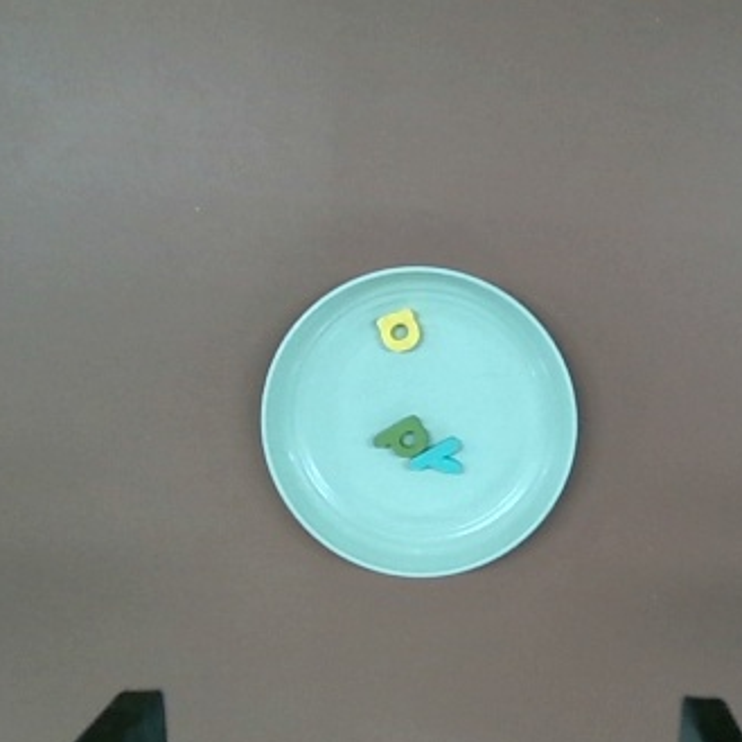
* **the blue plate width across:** 0.20 m
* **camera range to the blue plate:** 0.56 m
